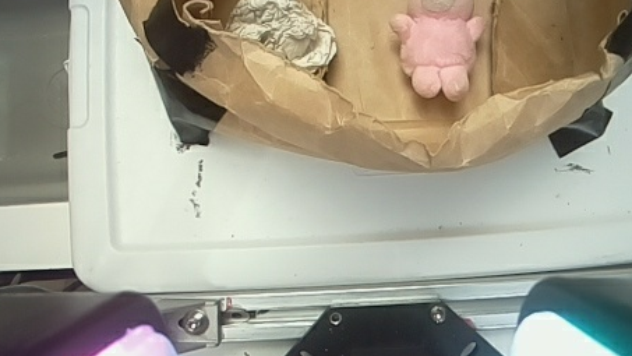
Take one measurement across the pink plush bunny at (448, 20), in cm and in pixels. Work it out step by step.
Actual size ≈ 4.5 cm
Edges: (407, 10), (483, 30)
Size in pixels = √((483 − 407)² + (30 − 10)²) = 79 px
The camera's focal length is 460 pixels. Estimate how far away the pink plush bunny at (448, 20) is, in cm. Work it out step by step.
Depth = focal length × actual size / size in pixels = 460 × 4.5 / 79 = 26.2 cm
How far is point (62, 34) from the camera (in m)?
0.357
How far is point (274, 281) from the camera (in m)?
0.284
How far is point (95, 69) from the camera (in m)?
0.301
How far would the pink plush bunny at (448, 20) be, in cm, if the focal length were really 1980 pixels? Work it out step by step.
Depth = focal length × actual size / size in pixels = 1980 × 4.5 / 79 = 112.8 cm
